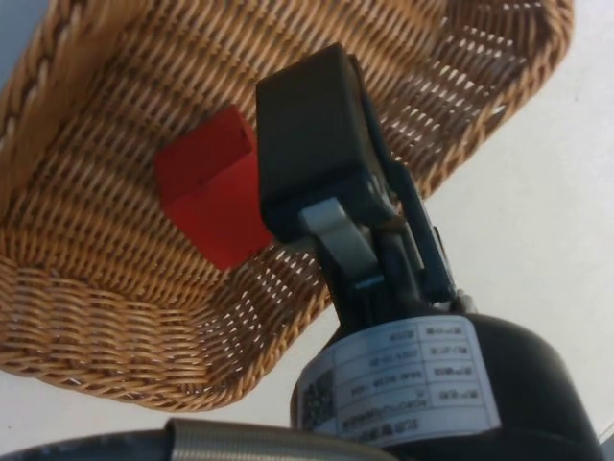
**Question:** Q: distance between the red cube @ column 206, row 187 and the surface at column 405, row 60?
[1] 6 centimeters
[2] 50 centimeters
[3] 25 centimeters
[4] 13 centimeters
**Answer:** 4

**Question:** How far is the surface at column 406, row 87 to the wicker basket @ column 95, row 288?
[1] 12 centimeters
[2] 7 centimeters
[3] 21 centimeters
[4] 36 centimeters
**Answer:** 3

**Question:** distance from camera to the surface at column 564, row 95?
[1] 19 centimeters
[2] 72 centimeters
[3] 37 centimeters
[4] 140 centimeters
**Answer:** 3

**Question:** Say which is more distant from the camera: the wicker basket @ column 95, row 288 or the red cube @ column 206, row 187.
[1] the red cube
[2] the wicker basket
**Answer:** 2

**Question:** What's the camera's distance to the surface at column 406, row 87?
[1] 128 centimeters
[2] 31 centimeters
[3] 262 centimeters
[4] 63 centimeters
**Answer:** 2

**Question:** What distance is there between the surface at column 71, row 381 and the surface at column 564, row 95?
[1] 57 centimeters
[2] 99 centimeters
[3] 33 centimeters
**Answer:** 3

